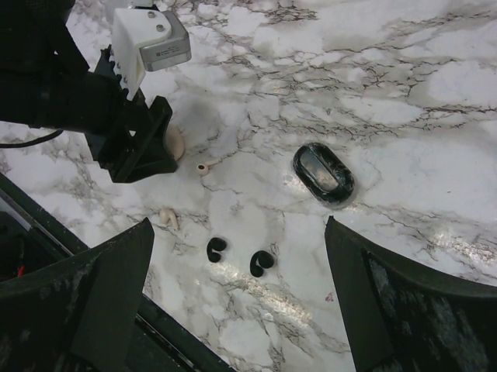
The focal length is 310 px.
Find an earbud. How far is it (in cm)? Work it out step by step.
Location: (262, 260)
Edge pixels: (250, 271), (270, 253)
Apparent size = √((270 - 250)² + (271 - 253)²) = 27 px
Physical size ≈ 2.8 cm
Distance = focal length · physical size / apparent size = 310 · 2.8 / 27 = 32.1 cm
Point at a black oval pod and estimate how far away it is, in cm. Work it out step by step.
Location: (327, 177)
Edge pixels: (300, 148), (346, 199)
Apparent size = √((346 - 300)² + (199 - 148)²) = 69 px
Physical size ≈ 6.5 cm
Distance = focal length · physical size / apparent size = 310 · 6.5 / 69 = 29.2 cm
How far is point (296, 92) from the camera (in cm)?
33.6
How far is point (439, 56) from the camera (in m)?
0.282
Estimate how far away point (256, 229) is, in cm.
31.9
